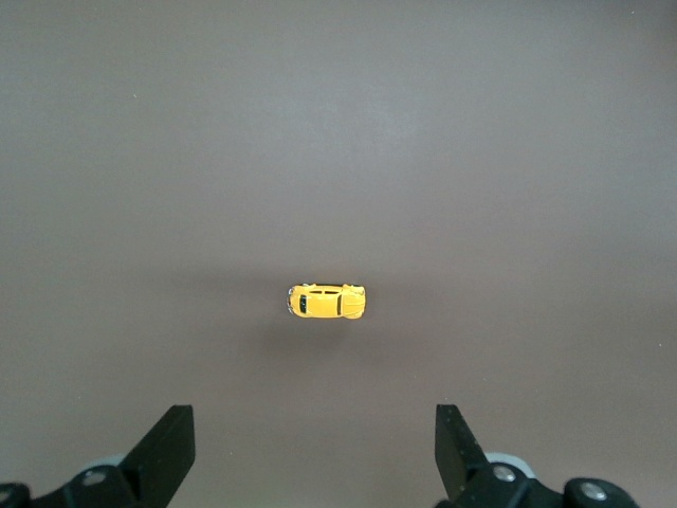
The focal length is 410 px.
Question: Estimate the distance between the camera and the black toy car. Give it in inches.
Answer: Not in the image.

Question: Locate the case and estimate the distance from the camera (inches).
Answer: Not in view.

